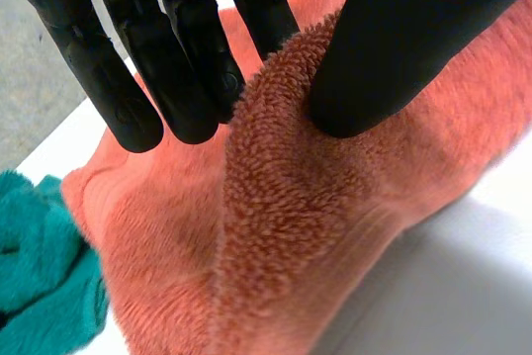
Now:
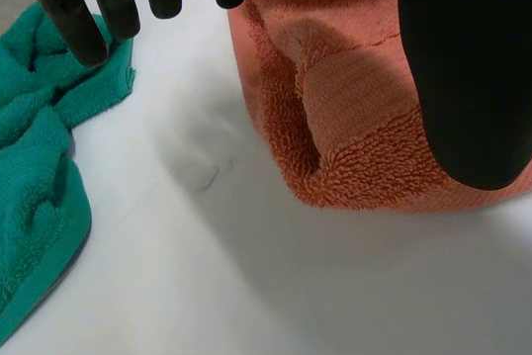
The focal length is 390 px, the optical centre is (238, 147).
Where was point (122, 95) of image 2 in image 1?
[86, 338]
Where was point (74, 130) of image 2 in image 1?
out of view
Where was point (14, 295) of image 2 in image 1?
out of view
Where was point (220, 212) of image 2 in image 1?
out of view
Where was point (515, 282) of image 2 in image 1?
out of view
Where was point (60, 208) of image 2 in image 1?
out of view
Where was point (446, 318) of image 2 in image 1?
out of view
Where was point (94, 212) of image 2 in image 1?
out of view
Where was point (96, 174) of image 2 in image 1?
out of view
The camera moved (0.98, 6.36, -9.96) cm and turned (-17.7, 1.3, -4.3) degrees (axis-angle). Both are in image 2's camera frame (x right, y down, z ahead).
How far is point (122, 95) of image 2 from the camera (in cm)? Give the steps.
In image 1: (86, 338)
Lens distortion: small
With the camera's turn undone = (86, 338) rotated by (17.7, -1.3, 4.3) degrees = (81, 195)
Shift in y = 195 - 95 = 100 px
Pixels from centre = 195 - 147 = 48 px
Depth = (focal length * move down - pixels from centre * move ahead) / shift = (390 * 6.36 - 48 * (-9.96)) / 100 = (2480.4 - (-478.08)) / 100 = 2958.48 / 100 = 29.6 cm
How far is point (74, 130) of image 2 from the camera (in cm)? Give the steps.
In image 1: out of view, so can't triangulate
Depth by eye ≈ 31.1 cm
